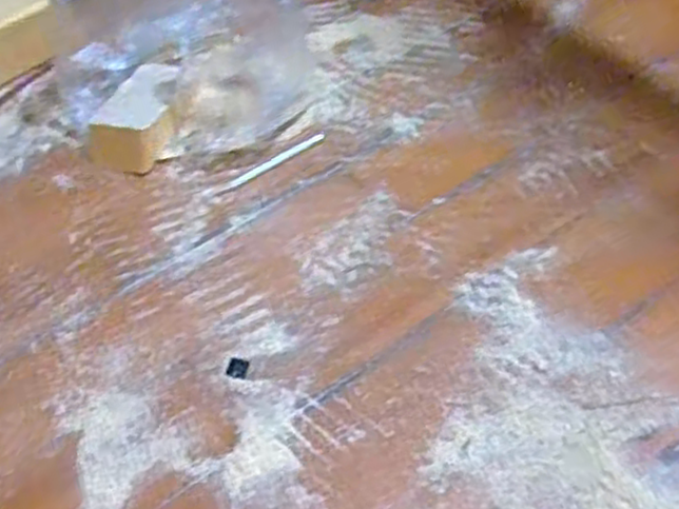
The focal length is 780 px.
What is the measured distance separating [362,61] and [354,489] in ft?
1.520

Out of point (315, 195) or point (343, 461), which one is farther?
point (315, 195)

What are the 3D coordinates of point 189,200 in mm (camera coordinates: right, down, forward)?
(-138, -49, 707)

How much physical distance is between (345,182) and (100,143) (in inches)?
9.39

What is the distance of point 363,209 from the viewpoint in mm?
701

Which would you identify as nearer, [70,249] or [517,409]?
[517,409]

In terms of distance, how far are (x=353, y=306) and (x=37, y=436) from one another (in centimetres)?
26.5

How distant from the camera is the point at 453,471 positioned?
55.6 centimetres

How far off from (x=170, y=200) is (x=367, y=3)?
1.188 ft

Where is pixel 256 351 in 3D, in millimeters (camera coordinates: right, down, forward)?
(-65, 76, 612)

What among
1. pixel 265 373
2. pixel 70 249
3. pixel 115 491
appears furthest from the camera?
pixel 70 249

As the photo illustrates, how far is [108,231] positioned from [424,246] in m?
0.282

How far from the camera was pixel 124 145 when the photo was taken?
0.733 m

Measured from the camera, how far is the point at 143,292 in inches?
25.62

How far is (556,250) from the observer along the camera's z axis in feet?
2.171

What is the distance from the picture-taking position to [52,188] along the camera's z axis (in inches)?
28.40

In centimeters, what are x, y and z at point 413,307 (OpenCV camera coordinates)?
(5.9, 4.2, 63.8)

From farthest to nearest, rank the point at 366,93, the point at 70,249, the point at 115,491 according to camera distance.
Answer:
the point at 366,93 → the point at 70,249 → the point at 115,491

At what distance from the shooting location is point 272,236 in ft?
2.242

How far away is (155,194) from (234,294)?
0.140 m

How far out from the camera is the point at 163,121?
74.4 cm

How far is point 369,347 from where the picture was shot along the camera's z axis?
24.25 inches

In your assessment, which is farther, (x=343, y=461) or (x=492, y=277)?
(x=492, y=277)
